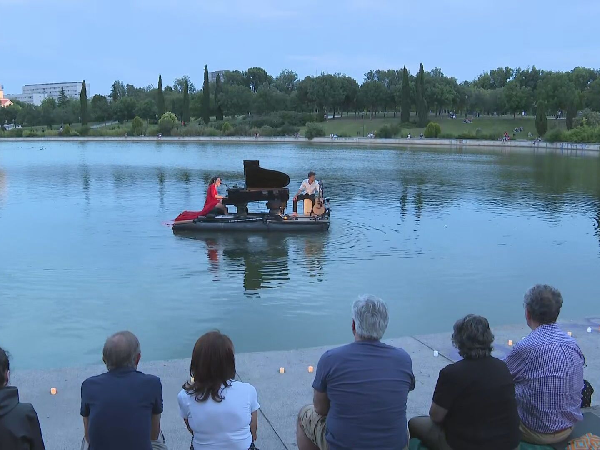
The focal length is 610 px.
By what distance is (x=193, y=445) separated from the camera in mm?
3726

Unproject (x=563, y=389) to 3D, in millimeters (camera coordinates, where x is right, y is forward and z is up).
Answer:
(1740, 4149, -1090)

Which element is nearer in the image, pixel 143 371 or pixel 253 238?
pixel 143 371

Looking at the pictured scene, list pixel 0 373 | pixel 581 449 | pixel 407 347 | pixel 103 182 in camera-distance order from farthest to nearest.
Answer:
pixel 103 182 → pixel 407 347 → pixel 581 449 → pixel 0 373

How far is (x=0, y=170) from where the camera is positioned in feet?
116

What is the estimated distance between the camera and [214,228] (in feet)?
51.2

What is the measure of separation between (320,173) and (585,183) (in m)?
13.2

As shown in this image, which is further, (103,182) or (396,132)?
(396,132)

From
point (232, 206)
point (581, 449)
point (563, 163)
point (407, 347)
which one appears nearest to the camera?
point (581, 449)

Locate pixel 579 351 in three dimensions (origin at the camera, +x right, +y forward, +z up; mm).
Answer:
(1912, 4306, -864)

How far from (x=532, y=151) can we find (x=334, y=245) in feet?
156

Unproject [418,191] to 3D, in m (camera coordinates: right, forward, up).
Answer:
(4.95, 25.87, 1.38)

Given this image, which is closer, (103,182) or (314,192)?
(314,192)

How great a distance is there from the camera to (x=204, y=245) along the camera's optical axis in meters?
14.4

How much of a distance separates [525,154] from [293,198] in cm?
4064

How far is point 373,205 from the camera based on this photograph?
69.7 feet

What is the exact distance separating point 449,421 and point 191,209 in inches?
663

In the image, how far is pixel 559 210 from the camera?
2070 cm

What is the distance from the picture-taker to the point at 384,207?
824 inches

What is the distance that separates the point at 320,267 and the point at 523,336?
5.56 metres

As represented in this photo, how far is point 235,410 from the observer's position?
358 cm

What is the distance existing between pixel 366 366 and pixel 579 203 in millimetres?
21152

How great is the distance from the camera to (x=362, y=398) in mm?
3553
